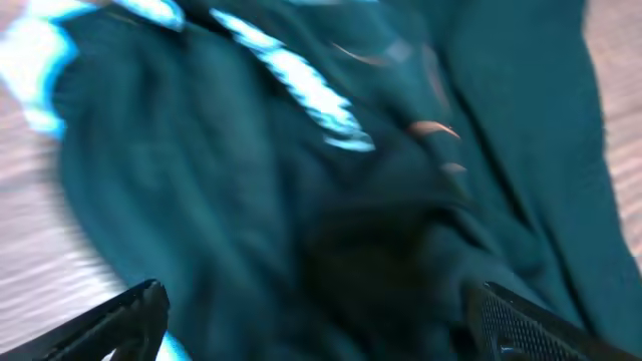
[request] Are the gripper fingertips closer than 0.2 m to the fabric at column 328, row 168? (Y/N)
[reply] Y
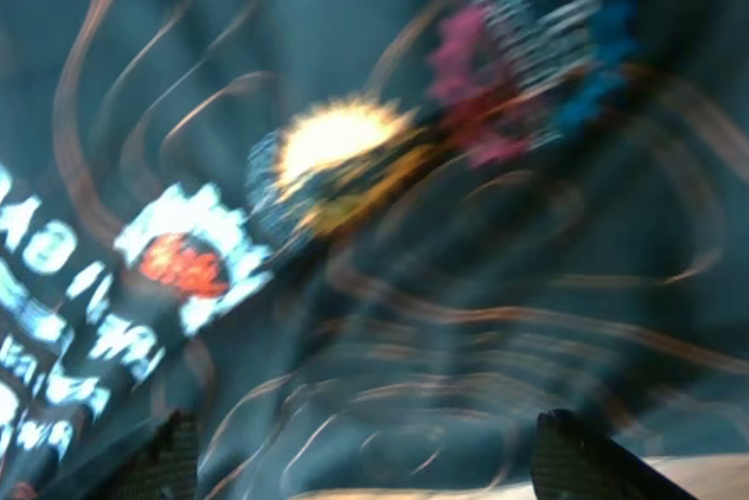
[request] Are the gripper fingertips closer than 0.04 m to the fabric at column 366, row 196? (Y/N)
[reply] N
